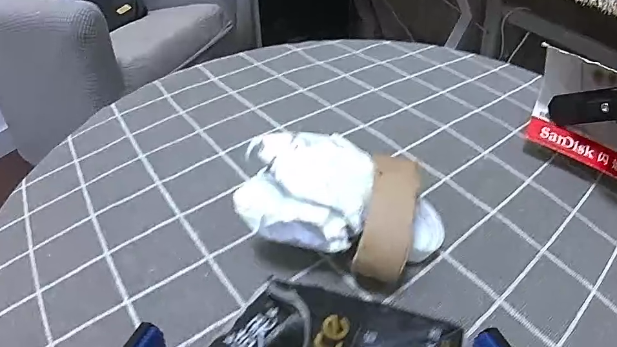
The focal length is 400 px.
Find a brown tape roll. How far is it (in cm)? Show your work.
Pixel: (384, 243)
Edges: (367, 214), (413, 224)
Size in pixels = √((413 − 367)² + (224 − 214)²) = 47 px
Actual size ≈ 1.7 cm
Depth = focal length × actual size / size in pixels = 400 × 1.7 / 47 = 14.5 cm
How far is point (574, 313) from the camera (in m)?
0.140
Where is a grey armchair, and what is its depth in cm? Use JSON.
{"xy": [55, 65], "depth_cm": 62.3}
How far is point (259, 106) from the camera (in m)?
0.259
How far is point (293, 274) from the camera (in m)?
0.161
